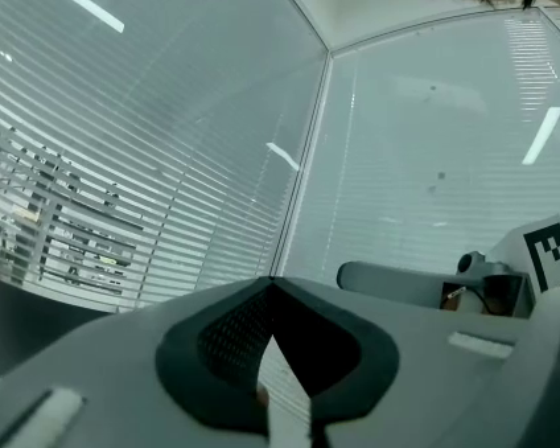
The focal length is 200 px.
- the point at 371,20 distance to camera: 72cm
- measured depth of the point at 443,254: 46cm
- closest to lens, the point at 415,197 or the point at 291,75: the point at 415,197
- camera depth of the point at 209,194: 49cm
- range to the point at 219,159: 50cm
